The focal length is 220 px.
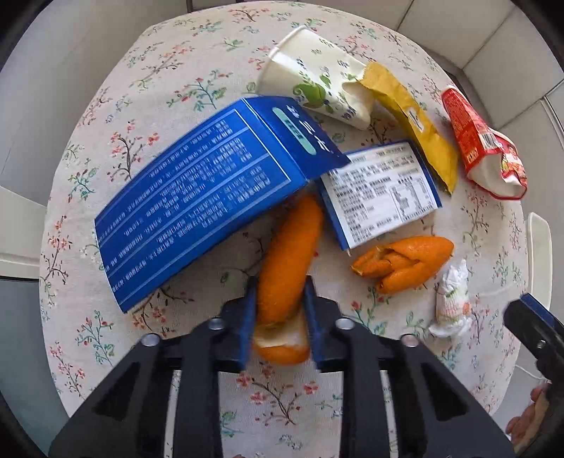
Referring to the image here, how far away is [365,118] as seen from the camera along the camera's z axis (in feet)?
0.416

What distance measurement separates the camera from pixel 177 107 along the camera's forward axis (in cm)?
14.4

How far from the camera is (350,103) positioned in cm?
12.5

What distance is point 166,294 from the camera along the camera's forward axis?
121mm

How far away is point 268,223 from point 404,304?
11.3 cm

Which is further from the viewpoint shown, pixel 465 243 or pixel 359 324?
pixel 465 243

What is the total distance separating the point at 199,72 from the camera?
14.9 centimetres

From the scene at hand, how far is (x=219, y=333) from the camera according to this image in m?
0.072

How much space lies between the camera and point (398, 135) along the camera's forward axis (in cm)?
15.9

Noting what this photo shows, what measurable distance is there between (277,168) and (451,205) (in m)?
0.168

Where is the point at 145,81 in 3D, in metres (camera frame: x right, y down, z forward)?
(-0.137, -0.151, 0.148)

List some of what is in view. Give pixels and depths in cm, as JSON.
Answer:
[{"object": "paper cup", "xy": [317, 81], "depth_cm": 11.8}, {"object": "crumpled tissue", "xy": [451, 299], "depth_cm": 11.8}, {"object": "blue box", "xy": [196, 196], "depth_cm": 8.7}, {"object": "long orange peel", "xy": [288, 253], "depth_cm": 10.7}]

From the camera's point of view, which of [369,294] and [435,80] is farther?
[435,80]

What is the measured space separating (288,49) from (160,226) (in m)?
0.136

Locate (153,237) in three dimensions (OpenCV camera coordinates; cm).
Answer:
(-5.7, 0.3, 8.5)

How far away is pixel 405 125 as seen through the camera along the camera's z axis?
12.3cm

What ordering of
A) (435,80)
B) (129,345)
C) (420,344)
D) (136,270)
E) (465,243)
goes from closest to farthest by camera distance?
(420,344) → (136,270) → (129,345) → (465,243) → (435,80)

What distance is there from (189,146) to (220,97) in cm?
8.9
